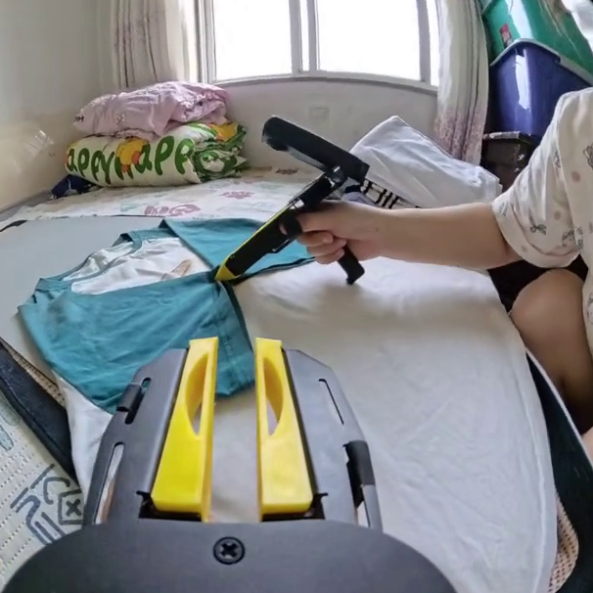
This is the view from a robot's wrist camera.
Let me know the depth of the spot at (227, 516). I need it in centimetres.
The depth is 16.8 centimetres.
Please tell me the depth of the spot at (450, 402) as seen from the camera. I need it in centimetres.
About 28.6 centimetres.
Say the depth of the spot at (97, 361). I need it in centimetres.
27.6 centimetres.
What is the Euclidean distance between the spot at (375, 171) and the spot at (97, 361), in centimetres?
86.0 centimetres
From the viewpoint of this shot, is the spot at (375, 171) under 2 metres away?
Yes
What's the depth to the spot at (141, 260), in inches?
It's roughly 20.7 inches from the lens.
